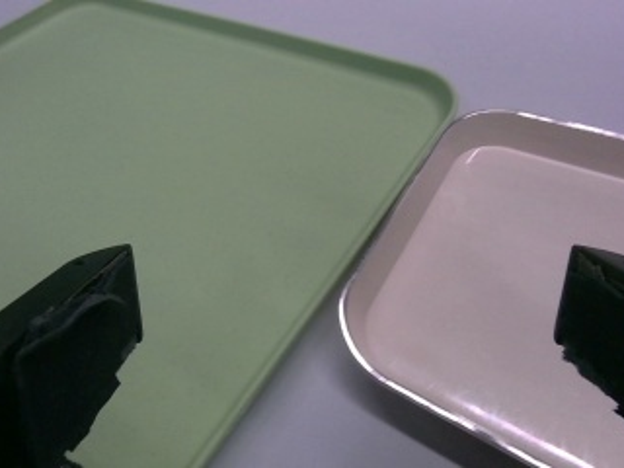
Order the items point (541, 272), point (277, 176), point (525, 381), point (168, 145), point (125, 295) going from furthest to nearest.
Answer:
point (168, 145) > point (277, 176) > point (541, 272) > point (525, 381) > point (125, 295)

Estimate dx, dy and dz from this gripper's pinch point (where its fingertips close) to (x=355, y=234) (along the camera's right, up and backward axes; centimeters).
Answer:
(1.2, 0.6, -8.3)

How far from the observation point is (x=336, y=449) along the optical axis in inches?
5.70

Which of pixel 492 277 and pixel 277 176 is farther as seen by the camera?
pixel 277 176

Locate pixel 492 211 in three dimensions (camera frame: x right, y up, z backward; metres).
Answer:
(0.084, 0.010, -0.197)

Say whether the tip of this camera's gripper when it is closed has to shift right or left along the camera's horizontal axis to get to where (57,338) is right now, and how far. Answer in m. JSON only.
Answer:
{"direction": "left", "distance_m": 0.046}

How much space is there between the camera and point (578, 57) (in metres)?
0.260

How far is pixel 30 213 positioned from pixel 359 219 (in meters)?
0.182

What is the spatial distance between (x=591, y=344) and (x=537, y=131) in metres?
0.157

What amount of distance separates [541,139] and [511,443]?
0.143 meters

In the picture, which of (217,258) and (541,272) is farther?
(217,258)

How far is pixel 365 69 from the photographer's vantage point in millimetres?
264

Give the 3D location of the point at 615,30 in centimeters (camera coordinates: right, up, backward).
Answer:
(19.6, 13.2, -27.3)

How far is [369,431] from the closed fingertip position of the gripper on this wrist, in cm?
7.2

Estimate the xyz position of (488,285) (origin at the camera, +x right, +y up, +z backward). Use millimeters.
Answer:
(73, -21, -175)

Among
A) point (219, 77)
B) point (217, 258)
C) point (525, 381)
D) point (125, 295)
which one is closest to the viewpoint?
point (125, 295)

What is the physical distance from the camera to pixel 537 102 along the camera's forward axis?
0.239 metres

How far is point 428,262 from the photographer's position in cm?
18.5

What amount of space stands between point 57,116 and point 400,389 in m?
0.282

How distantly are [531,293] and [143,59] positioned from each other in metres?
0.300

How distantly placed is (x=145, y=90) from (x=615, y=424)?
1.007 feet

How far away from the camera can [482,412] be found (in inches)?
5.78

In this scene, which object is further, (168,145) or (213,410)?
(168,145)

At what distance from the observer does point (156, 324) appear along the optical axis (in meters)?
0.181

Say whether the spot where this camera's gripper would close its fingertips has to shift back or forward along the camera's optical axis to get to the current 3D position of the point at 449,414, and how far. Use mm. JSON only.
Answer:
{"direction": "forward", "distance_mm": 24}

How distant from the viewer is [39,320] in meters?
0.061

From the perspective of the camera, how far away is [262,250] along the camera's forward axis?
197 millimetres
